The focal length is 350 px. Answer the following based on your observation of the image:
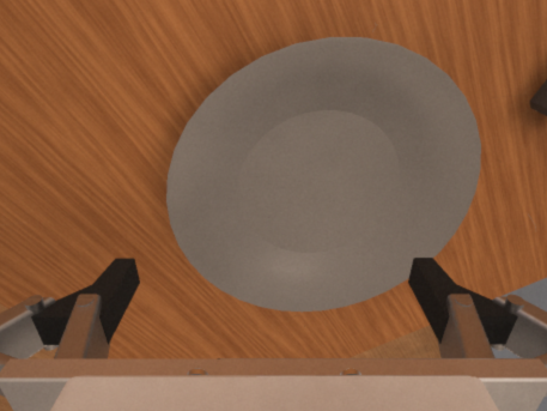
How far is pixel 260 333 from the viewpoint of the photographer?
0.996 feet

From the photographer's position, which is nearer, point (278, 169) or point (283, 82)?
point (283, 82)

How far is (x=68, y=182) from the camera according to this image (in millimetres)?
209

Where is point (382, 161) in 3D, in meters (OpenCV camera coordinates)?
(0.067, -0.027, 0.218)

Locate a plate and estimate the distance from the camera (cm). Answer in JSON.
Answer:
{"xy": [323, 174], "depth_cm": 21.9}

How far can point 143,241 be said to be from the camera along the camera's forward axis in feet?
0.780

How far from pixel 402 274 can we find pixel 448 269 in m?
0.060

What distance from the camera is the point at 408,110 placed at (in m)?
0.193

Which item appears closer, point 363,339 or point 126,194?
point 126,194

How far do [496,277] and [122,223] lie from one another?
296mm

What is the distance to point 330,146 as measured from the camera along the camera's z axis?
0.209 metres

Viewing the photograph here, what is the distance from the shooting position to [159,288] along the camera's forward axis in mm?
263

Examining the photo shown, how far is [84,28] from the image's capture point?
167 mm

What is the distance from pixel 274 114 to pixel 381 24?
69 millimetres

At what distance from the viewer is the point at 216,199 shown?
214 millimetres

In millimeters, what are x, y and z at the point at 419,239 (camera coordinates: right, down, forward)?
(99, 23, 239)

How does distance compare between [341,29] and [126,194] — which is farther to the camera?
[126,194]

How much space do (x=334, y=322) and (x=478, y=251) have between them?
0.425 feet
